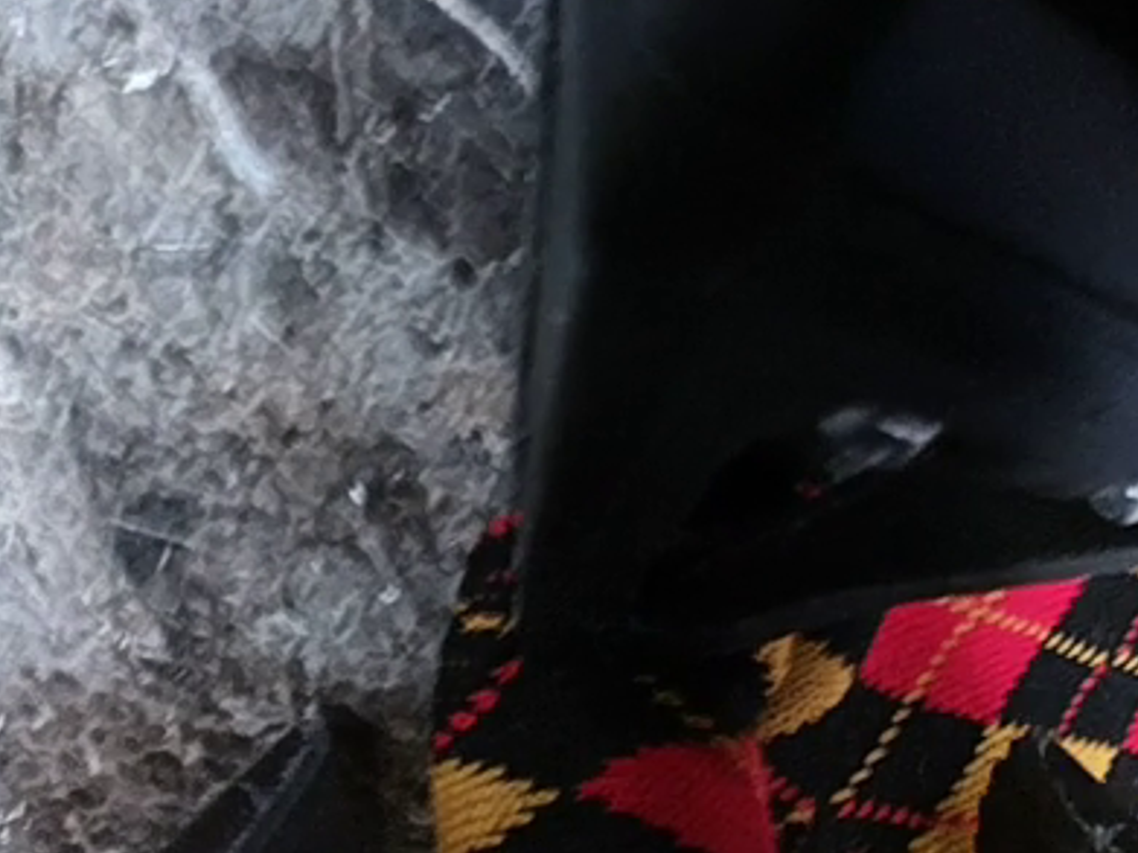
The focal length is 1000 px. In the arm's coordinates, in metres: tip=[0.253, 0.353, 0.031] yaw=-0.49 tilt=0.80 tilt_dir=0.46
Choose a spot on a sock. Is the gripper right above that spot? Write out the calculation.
Sock: pixel (746, 790)
Where the gripper would land: (664, 787)
Offset right in the image ≈ 0.002 m
Offset up in the image ≈ 0.002 m
Image right, in the arm's axes = (cos(yaw), sin(yaw)) = (cos(-0.49), sin(-0.49)) = (0.882, -0.471)
Image up, in the arm's axes = (-sin(yaw), cos(yaw)) = (0.471, 0.882)
Move = offset right × image right + offset up × image up = 0.002 × (0.882, -0.471) + 0.002 × (0.471, 0.882) = (0.003, 0.001) m
New position = tip + move = (0.253, 0.353) + (0.003, 0.001) = (0.256, 0.354) m
Length of the move = √(0.003² + 0.001²) = 0.003 m
Lined up (within 0.02 m)? 0.003 < 0.02, so yes
